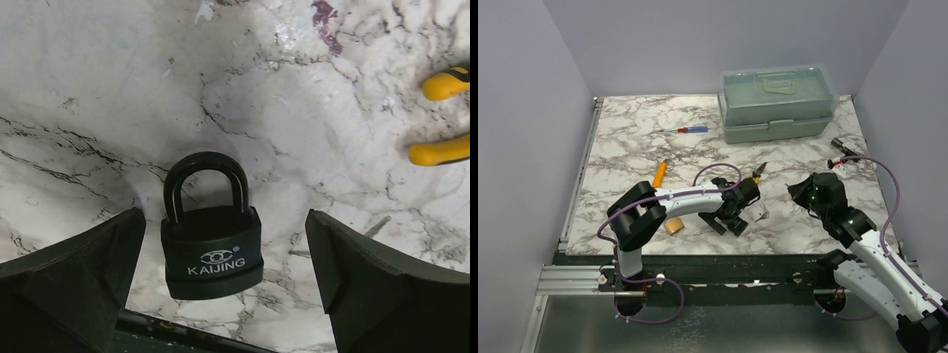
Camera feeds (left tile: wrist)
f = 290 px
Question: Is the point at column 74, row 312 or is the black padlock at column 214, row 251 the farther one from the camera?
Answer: The black padlock at column 214, row 251.

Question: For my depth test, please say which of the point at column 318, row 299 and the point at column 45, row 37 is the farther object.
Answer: The point at column 318, row 299.

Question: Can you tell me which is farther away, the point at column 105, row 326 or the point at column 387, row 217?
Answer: The point at column 387, row 217.

